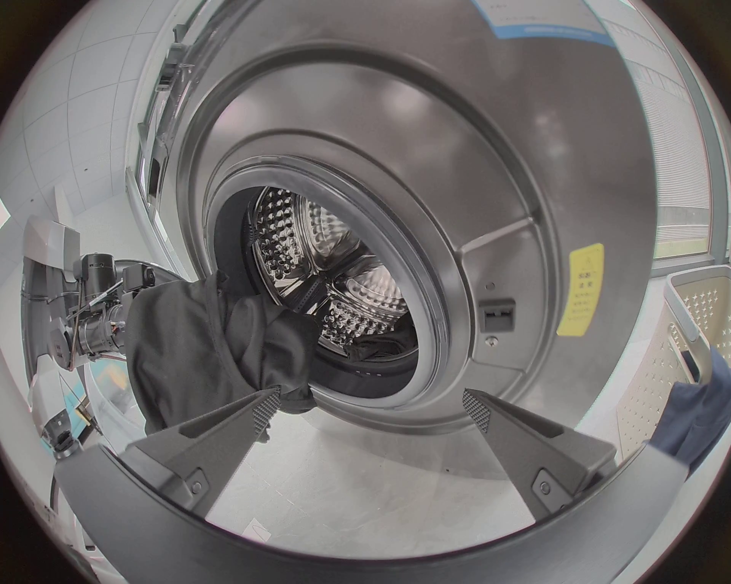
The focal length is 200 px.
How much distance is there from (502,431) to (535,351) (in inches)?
2.60

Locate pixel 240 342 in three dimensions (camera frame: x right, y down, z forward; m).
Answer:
(-0.140, 0.057, 0.196)

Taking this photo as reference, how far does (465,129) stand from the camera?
0.061 metres

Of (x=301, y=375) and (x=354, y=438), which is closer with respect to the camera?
(x=301, y=375)

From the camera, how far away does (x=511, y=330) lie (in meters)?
0.103

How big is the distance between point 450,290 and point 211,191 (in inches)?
9.28

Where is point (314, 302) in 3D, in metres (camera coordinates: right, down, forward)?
(-0.137, 0.028, 0.520)

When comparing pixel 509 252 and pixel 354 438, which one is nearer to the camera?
pixel 509 252

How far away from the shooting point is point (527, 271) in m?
0.081

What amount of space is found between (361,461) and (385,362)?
37.0 cm

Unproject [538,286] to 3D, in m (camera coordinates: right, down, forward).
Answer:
(0.088, -0.003, 0.080)

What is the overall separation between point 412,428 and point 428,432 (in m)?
0.027

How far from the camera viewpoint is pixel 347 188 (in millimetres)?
102

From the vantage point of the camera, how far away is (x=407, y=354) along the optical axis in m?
0.278

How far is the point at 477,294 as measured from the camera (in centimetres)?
10.4

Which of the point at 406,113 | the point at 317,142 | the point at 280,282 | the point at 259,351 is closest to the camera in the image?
the point at 406,113

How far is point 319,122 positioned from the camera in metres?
0.086

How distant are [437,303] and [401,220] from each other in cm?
5.4

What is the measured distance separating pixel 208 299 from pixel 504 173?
10.42 inches

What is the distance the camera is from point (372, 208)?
4.07 inches

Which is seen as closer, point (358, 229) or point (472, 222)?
point (472, 222)

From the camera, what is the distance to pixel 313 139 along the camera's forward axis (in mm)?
94

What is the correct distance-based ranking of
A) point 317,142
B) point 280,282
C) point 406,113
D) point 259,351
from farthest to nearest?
point 280,282
point 259,351
point 317,142
point 406,113
